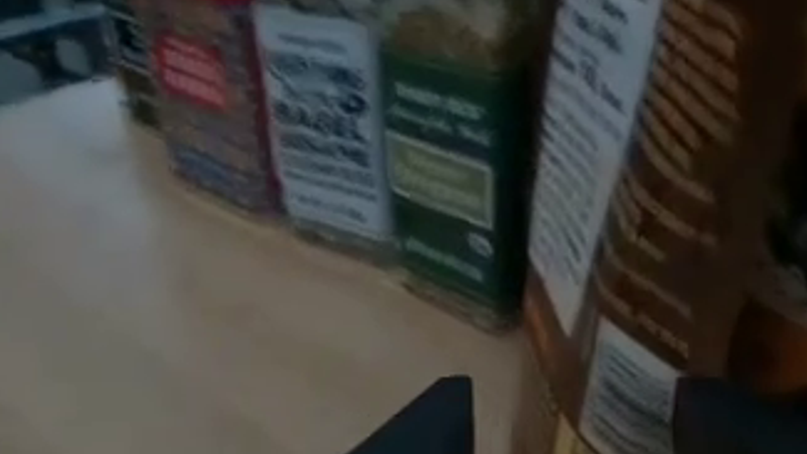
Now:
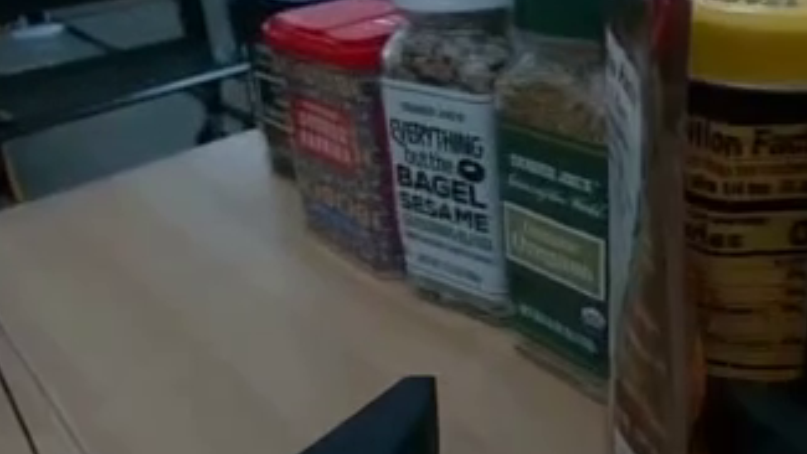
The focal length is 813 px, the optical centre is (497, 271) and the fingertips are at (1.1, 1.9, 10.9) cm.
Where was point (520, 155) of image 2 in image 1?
[404, 84]
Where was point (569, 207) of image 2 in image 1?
[456, 135]
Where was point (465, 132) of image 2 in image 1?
[346, 64]
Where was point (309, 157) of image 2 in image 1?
[175, 98]
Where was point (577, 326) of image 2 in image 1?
[464, 255]
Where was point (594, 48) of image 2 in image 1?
out of view
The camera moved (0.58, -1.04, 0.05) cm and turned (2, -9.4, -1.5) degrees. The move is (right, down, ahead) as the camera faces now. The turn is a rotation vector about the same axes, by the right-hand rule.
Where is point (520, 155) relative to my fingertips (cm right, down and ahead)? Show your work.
Match in image 1: (404, 84)
Lens distortion: small
Without the rotation = (404, 84) rotated by (-2, 9.4, 1.5) degrees = (543, 114)
Parallax in y = 114 − 155 = -41 px
Pixels from centre = 114 − 271 = -157 px
Depth = (focal length × move down − pixels from centre × move ahead) / parallax = (813 × (-1.04) − (-157) × 0.05) / (-41) = (-845.52 − (-7.85)) / (-41) = -837.67 / (-41) = 20.4 cm
Right of the camera = (x − centre x) × depth / focal length = (520 − 497) × 20.4 / 813 = 0.6 cm
Down from the camera = (y − centre y) × depth / focal length = (155 − 271) × 20.4 / 813 = -2.9 cm
From the fingertips = (right, down, depth) − fingertips = (0.6, -2.9, 20.4) − (1.1, 1.9, 10.9) = (-0.5, -4.8, 9.5) cm
Would the fingertips close on that exact spot? no
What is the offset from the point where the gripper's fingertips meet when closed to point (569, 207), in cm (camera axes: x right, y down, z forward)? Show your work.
Match in image 1: (456, 135)
Lens distortion: small
Without the rotation = (456, 135) rotated by (-2, 9.4, 1.5) degrees = (593, 164)
Parallax in y = 164 − 207 = -43 px
Pixels from centre = 164 − 271 = -107 px
Depth = (focal length × move down − pixels from centre × move ahead) / parallax = (813 × (-1.04) − (-107) × 0.05) / (-43) = (-845.52 − (-5.35)) / (-43) = -840.17 / (-43) = 19.5 cm
Right of the camera = (x − centre x) × depth / focal length = (569 − 497) × 19.5 / 813 = 1.7 cm
Down from the camera = (y − centre y) × depth / focal length = (207 − 271) × 19.5 / 813 = -1.5 cm
From the fingertips = (right, down, depth) − fingertips = (1.7, -1.5, 19.5) − (1.1, 1.9, 10.9) = (0.6, -3.4, 8.6) cm
Would the fingertips close on that exact spot? no
